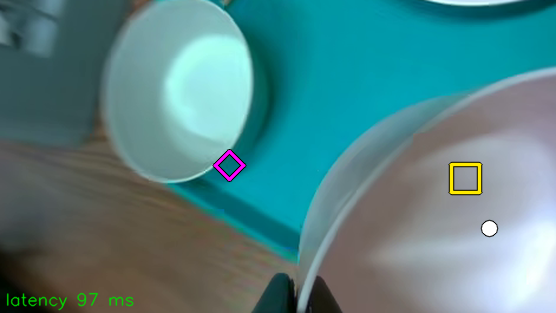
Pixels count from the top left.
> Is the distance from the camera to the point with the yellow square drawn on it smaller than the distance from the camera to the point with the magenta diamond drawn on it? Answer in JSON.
{"value": true}
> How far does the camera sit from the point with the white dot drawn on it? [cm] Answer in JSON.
{"value_cm": 13}
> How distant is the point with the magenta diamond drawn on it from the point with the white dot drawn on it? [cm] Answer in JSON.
{"value_cm": 19}
